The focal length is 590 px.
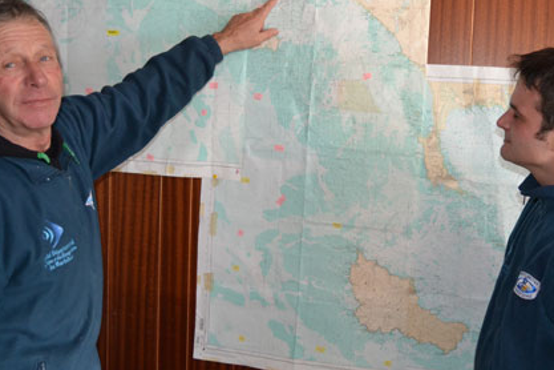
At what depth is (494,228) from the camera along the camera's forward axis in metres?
1.72

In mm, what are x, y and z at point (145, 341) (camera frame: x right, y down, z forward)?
(-446, 531, 2083)

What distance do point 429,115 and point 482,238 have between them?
1.32 ft

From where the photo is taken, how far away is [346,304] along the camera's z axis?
1840mm

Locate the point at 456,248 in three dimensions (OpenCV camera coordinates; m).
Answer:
(0.54, 0.19, 1.75)

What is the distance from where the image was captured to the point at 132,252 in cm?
205

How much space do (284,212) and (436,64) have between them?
65cm

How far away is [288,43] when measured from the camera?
1.81 metres

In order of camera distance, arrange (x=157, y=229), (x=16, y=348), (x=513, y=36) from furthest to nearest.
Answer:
(x=157, y=229) > (x=513, y=36) > (x=16, y=348)

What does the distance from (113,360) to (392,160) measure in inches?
46.8

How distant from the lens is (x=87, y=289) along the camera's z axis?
54.5 inches

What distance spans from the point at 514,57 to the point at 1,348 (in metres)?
1.47

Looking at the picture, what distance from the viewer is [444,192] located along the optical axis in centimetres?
174

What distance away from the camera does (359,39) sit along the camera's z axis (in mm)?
1743

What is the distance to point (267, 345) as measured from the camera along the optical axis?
1.94m

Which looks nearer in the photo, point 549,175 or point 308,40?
point 549,175

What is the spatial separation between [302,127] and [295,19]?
0.33m

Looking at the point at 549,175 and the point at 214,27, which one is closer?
the point at 549,175

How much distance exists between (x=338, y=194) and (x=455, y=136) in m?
0.39

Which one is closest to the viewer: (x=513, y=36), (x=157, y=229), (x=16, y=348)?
(x=16, y=348)

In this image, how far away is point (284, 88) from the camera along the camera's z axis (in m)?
1.83

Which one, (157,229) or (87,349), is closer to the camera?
(87,349)

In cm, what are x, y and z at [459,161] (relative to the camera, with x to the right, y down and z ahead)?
(54, -7, 173)
